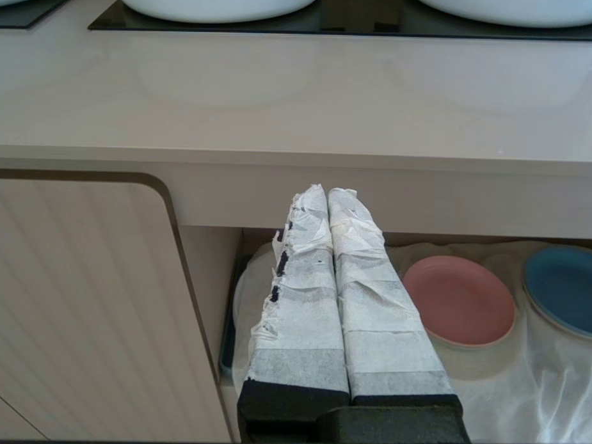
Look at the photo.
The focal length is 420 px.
Looking at this photo, is the point at <492, 200> farther from the camera than the point at <354, 43>? Return a boolean.
Answer:
False
Please tell me the depth of the point at <10, 178> as seen from the camera. No need to be exact.
Answer:
39 centimeters.
Please report the distance between the lens and the point at <339, 63>. No need to be exact.
Answer:
49 centimeters.
What is the distance between the camera and the point at <367, 145>? No need to be exact.
Answer:
37 centimeters.
